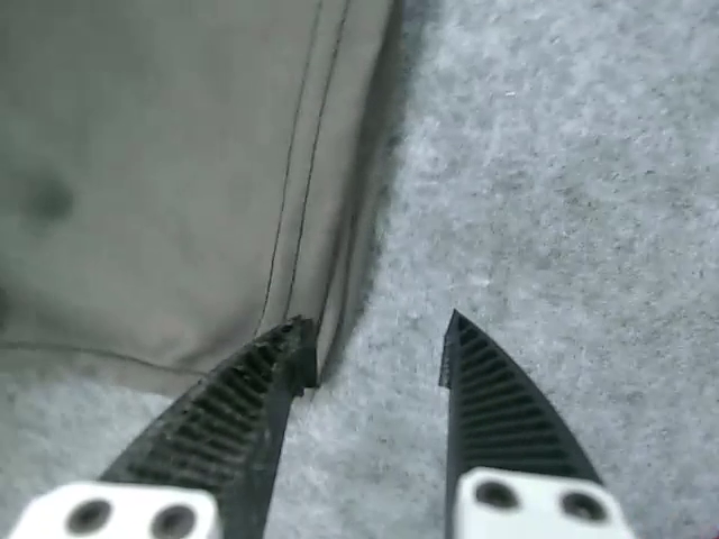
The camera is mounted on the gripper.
Compare the depth of the spot at x=174, y=299 and the spot at x=266, y=416. Which is farther?
Answer: spot at x=174, y=299
What distance is there between the spot at x=174, y=299 and the spot at x=266, y=416 in meters? Digits only.
Answer: 0.096
Estimate how far from the lens the spot at x=167, y=101 is. [meters] Digits only.
Answer: 0.164
Looking at this photo, what's the depth of the spot at x=693, y=293 in meters? Digits only.
Answer: 0.179
Tell me how far into the scene the spot at x=125, y=201 sits, measured from the camera. [meters] Digits only.
Answer: 0.172
Determine whether the spot at x=242, y=387 is positioned farther from the camera than the spot at x=285, y=495.
Answer: no
